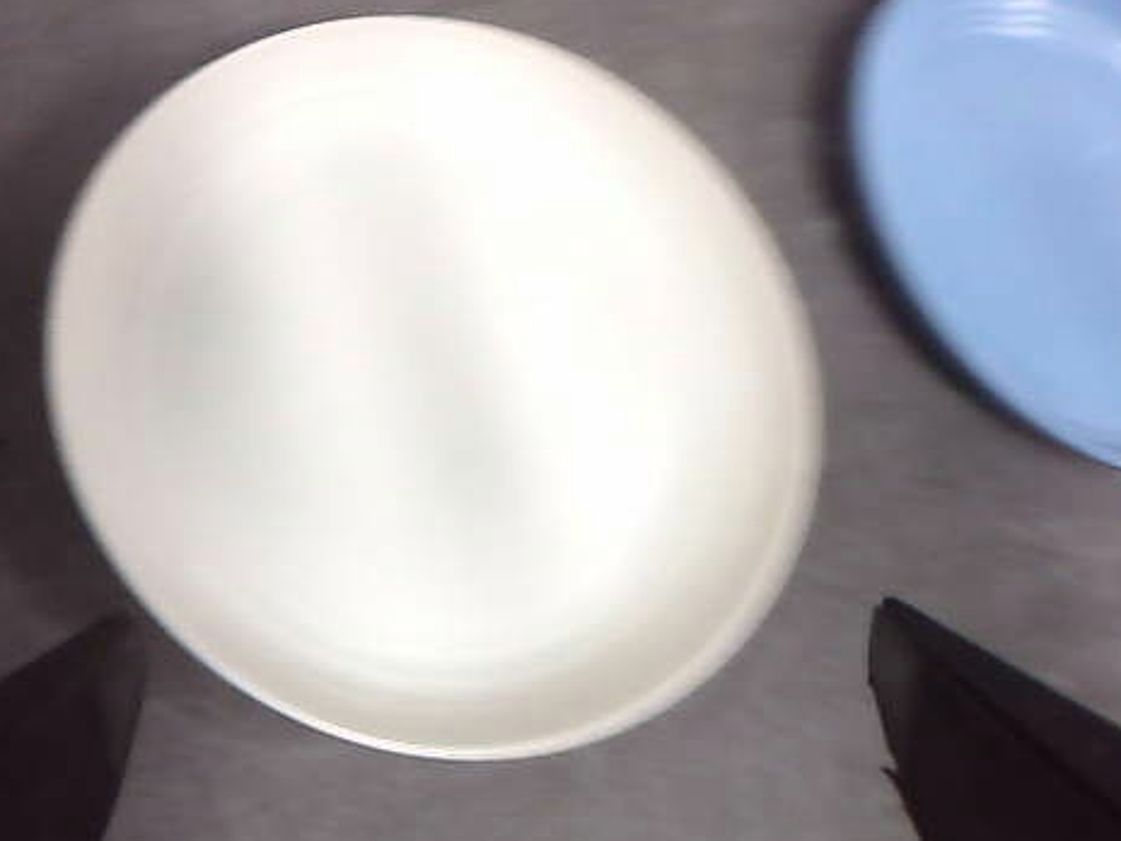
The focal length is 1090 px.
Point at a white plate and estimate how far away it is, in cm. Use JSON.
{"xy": [433, 385], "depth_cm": 30.8}
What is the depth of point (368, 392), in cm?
30.3
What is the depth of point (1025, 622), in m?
0.341
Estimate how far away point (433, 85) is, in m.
0.325
